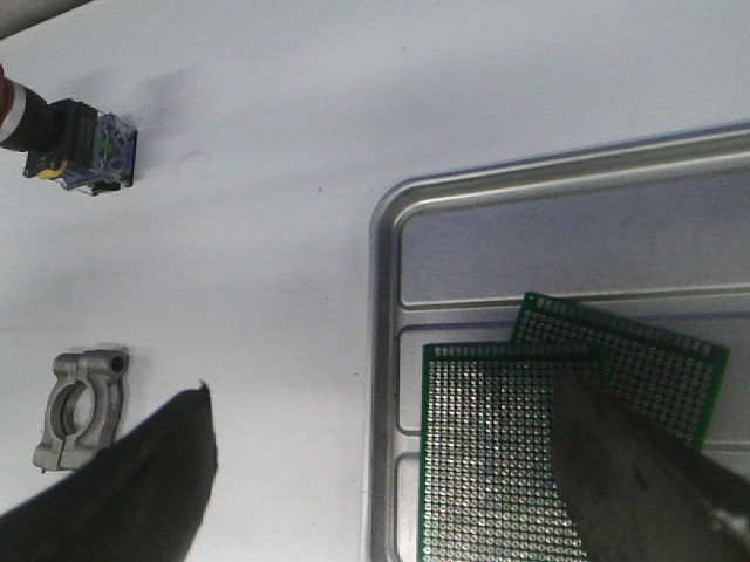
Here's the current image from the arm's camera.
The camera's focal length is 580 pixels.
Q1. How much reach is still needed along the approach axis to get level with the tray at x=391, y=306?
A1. 0.102 m

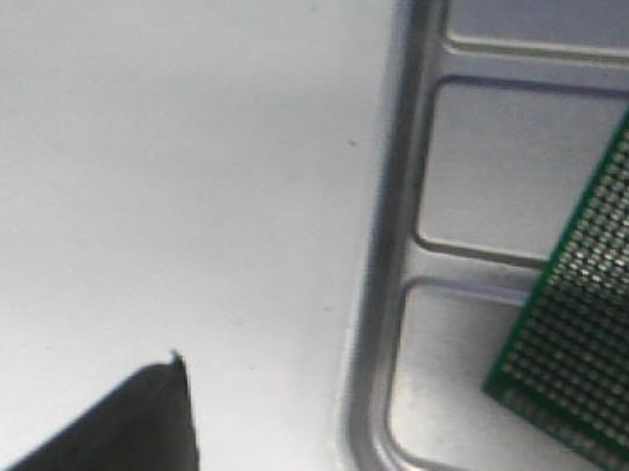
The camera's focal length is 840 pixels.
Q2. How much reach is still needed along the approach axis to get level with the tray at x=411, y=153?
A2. 0.079 m

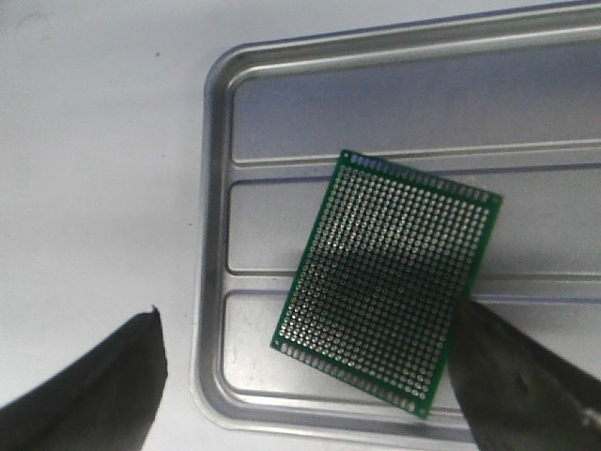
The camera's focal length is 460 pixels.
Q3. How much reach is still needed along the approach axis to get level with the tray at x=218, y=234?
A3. 0.076 m

